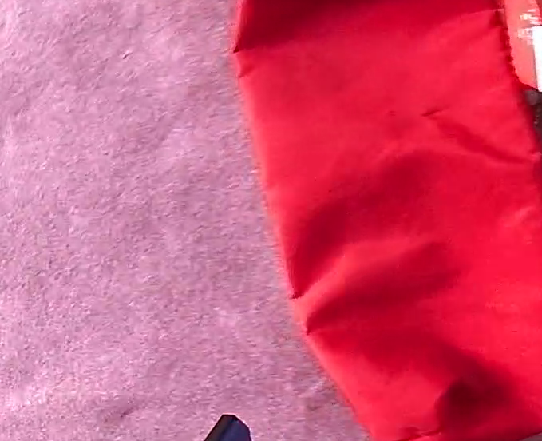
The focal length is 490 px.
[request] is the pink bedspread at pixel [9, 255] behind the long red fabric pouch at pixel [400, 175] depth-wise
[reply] Yes.
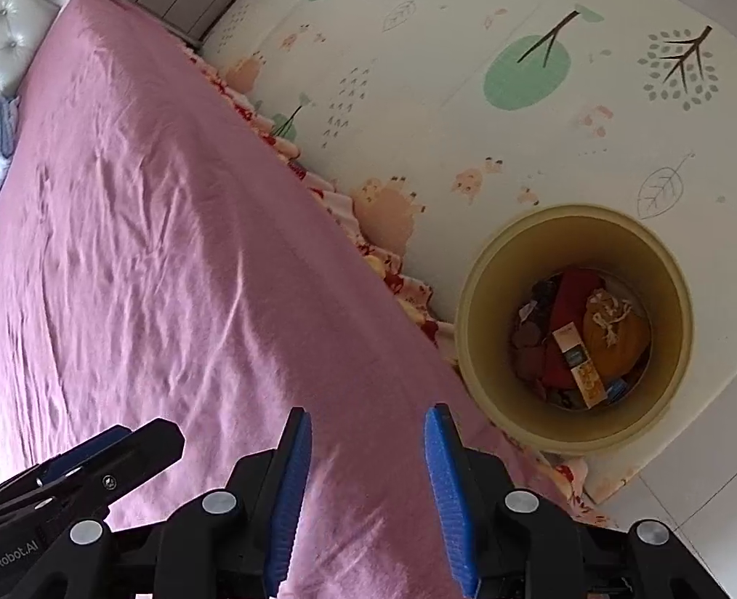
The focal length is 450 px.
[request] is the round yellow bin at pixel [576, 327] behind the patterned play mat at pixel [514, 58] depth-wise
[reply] No.
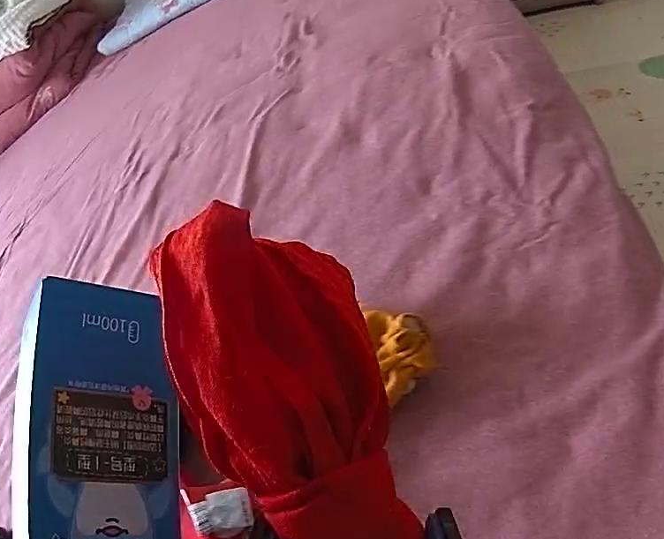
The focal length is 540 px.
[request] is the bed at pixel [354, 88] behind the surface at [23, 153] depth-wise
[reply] No.
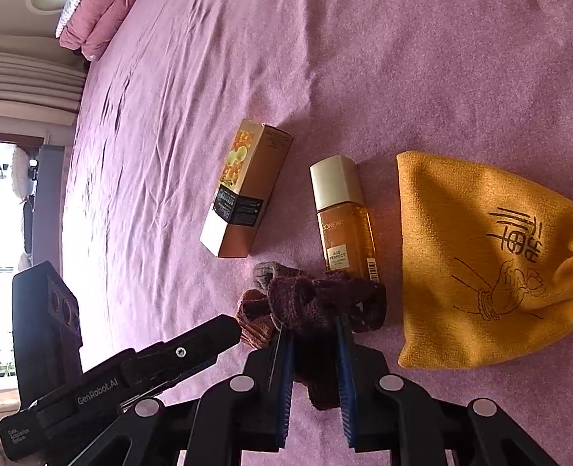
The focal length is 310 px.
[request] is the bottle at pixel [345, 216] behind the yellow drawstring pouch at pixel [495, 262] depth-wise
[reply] Yes.
